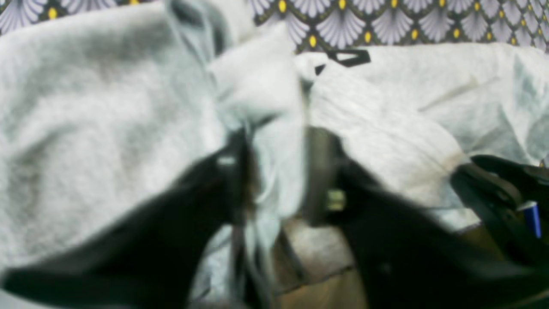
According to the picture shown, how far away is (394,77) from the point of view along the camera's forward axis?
0.152m

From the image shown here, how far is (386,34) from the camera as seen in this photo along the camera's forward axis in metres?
0.159

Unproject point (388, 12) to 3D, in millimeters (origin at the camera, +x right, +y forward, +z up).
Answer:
(74, 156, 98)

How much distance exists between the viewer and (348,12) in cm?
14.8

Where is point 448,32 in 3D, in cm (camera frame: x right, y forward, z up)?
(12.8, 17.4, 9.4)

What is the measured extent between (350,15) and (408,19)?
4.6cm

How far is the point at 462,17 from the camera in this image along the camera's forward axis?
0.175 meters

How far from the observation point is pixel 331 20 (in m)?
0.147

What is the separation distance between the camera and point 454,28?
17.5 cm

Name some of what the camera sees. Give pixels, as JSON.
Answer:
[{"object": "T-shirt", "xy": [107, 128]}]

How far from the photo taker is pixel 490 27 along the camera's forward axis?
0.185 meters

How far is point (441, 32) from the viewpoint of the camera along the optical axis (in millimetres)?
172

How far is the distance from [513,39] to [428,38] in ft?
0.310
